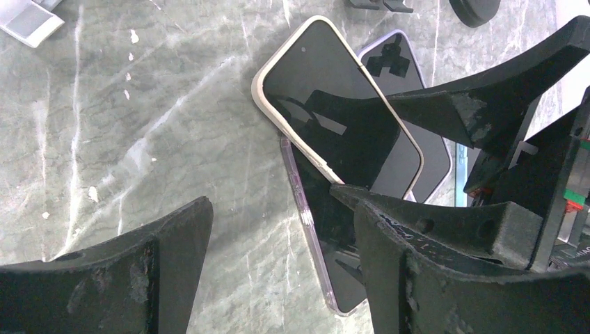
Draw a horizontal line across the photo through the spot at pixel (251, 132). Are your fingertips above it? No.
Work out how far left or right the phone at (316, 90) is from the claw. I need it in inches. 0.8 in right.
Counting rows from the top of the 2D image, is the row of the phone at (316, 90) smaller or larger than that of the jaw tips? Smaller.
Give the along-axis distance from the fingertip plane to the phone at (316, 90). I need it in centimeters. Approximately 8.1 cm.
